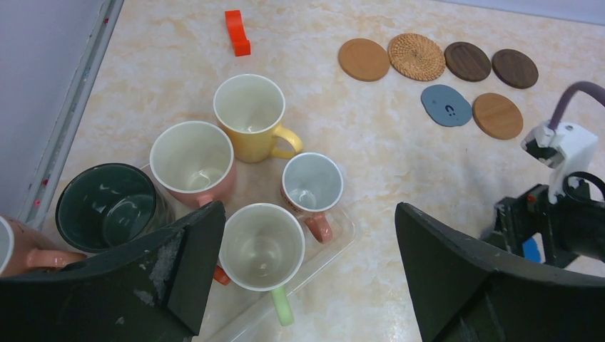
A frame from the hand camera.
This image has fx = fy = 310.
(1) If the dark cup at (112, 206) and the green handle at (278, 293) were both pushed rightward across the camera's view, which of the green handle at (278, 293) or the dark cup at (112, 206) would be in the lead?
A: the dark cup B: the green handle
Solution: B
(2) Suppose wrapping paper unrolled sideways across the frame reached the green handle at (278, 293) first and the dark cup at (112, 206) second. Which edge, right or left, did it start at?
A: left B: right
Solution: B
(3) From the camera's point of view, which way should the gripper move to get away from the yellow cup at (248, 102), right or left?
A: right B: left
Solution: A
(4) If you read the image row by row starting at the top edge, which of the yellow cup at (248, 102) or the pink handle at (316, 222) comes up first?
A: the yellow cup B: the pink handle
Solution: A
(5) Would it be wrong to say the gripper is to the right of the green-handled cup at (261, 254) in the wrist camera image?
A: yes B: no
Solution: B
